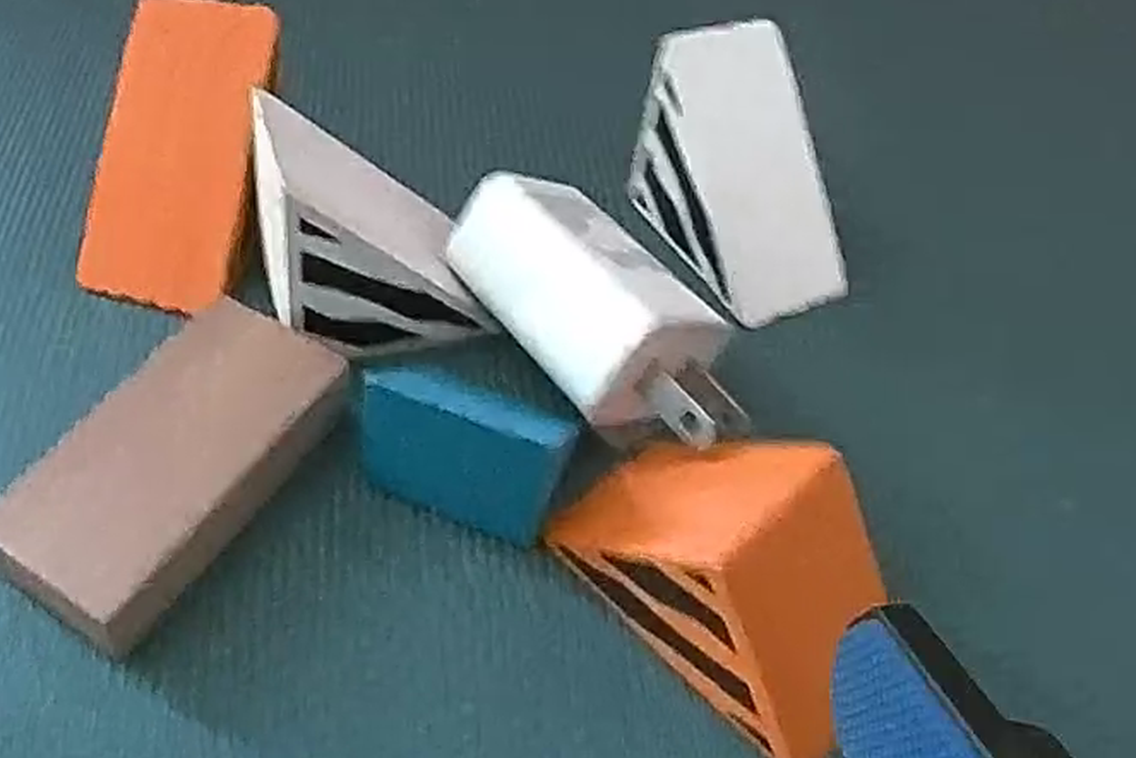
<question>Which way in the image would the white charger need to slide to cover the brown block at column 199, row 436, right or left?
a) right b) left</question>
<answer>b</answer>
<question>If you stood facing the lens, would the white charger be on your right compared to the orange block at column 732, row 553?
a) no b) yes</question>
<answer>b</answer>
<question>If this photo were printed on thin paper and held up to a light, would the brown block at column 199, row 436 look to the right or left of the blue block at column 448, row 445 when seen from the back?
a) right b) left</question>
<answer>a</answer>
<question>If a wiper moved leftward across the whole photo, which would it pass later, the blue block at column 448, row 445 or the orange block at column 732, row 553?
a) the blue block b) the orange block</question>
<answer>a</answer>
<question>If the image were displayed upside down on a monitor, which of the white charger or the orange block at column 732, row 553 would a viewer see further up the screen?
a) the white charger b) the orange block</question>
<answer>b</answer>
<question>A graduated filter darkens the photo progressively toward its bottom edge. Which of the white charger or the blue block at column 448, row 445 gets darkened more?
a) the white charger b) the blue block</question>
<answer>b</answer>
